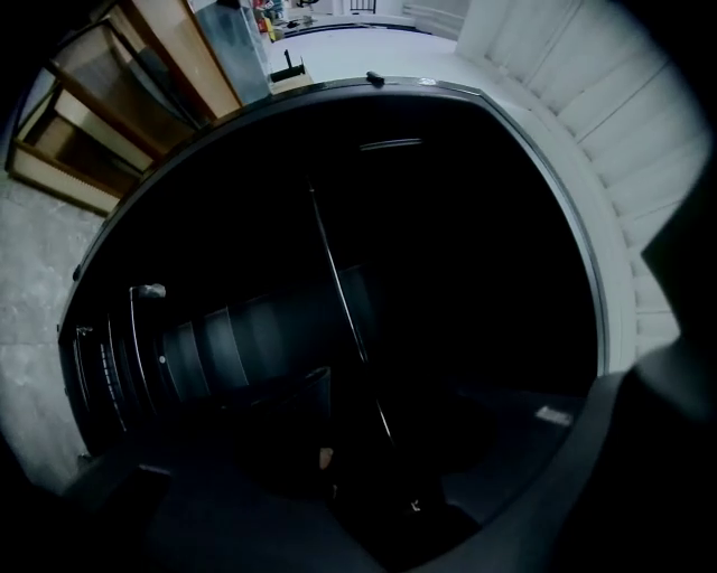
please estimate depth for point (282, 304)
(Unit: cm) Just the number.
34.2
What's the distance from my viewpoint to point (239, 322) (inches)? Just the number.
13.1
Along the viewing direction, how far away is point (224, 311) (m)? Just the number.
0.332
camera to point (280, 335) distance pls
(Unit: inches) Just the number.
13.1
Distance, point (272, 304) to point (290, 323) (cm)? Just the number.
5.9
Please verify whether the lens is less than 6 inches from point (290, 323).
No
